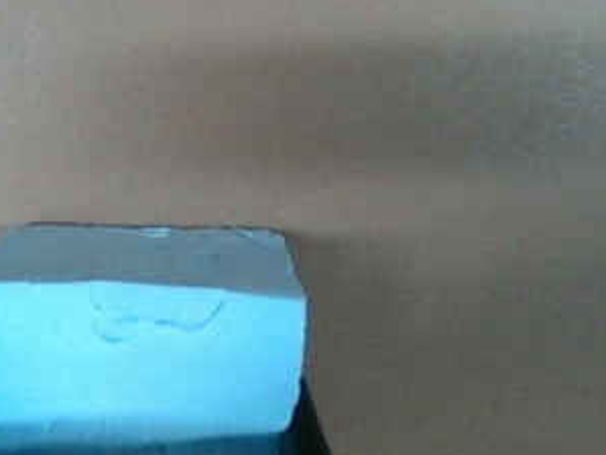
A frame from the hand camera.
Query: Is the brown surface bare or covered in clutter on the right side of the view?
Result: The right side of the brown surface is bare.
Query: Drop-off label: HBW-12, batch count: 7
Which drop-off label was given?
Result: The drop-off label is HBW-12.
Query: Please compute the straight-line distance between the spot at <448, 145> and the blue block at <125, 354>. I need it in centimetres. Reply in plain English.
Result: A straight line from the spot at <448, 145> to the blue block at <125, 354> would be 9.6 centimetres long.
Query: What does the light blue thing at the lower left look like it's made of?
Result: It looks like foam, though it could be another soft, matte material.
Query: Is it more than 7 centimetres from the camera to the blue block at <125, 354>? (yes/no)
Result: Yes
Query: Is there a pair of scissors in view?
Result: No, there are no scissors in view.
